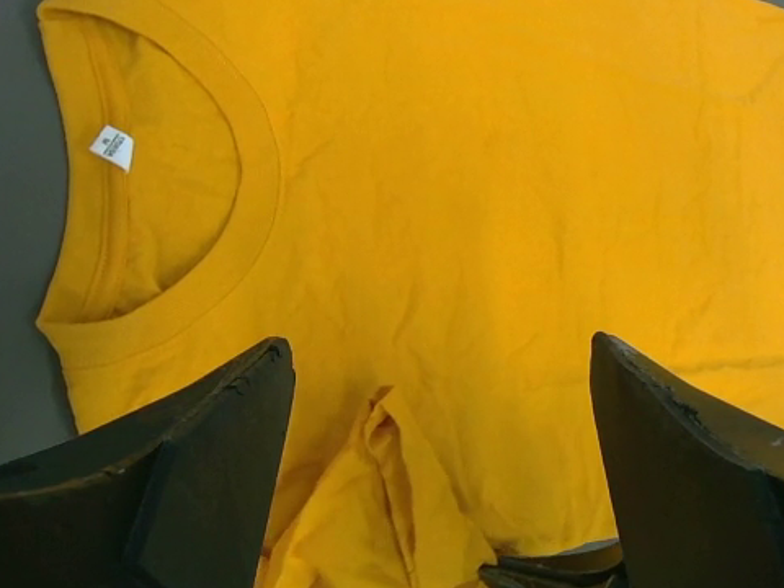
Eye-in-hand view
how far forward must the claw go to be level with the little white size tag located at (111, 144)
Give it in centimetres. 13.5 cm along the approach axis.
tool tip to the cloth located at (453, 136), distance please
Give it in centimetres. My estimate: 25.7 cm.
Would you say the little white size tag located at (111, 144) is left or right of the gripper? Left!
